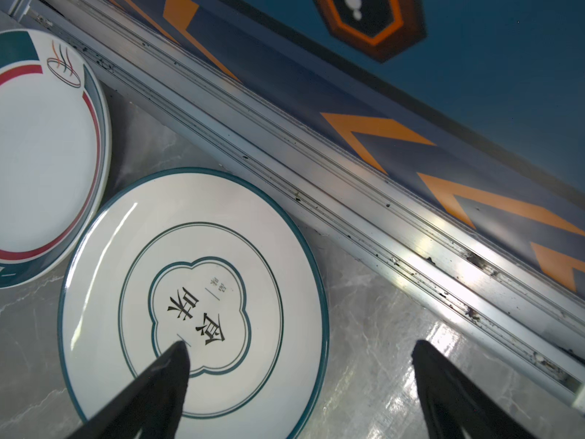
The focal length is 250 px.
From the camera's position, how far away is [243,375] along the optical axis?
0.601 feet

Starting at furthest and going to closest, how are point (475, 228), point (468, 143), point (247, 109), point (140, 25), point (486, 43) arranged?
point (140, 25) → point (247, 109) → point (475, 228) → point (468, 143) → point (486, 43)

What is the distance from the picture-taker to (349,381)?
0.17 m

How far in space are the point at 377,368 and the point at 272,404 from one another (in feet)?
0.25

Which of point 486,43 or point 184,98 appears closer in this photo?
point 486,43

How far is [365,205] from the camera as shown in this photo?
0.19m

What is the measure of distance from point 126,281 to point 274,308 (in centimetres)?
12.1

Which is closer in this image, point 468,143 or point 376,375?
point 468,143

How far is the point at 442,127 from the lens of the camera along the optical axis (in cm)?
10.7

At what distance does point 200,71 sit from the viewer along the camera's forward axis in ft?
0.74

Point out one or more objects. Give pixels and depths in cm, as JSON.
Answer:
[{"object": "aluminium rail", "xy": [375, 227], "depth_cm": 18.5}]

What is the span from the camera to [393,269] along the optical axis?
0.18 m

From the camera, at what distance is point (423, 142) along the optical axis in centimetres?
12.7

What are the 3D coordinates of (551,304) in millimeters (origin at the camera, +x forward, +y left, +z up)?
(162, -175, -53)

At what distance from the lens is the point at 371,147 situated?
172mm

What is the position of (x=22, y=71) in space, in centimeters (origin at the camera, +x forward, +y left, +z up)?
(22.3, 23.9, 12.4)

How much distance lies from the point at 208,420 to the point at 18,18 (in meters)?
0.40
